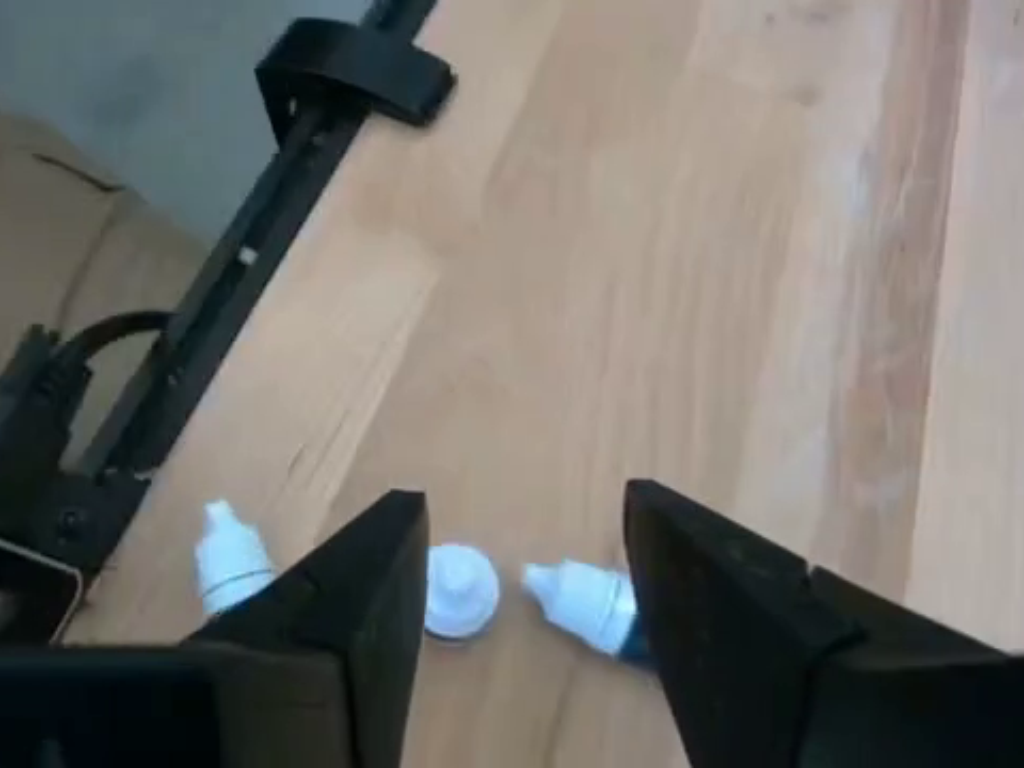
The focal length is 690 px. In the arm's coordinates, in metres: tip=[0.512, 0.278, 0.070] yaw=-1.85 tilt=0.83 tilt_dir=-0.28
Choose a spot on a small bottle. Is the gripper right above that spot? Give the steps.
Small bottle: pixel (583, 594)
Where the gripper would land: (504, 584)
Error right in the image: about 0.016 m
Error up in the image: about -0.006 m
Image right, in the arm's axes = (cos(yaw), sin(yaw)) = (cos(-1.85), sin(-1.85)) = (-0.276, -0.961)
Image up, in the arm's axes = (-sin(yaw), cos(yaw)) = (0.961, -0.276)
Move = error right * image right + error up * image up = 0.016 * (-0.276, -0.961) + (-0.006) * (0.961, -0.276) = (-0.010, -0.014) m
New position = tip + move = (0.512, 0.278) + (-0.010, -0.014) = (0.502, 0.264) m
Distance to move = sqrt((-0.010)^2 + (-0.014)^2) = 0.017 m
Lined up (within 0.02 m)? 0.017 < 0.02, so yes
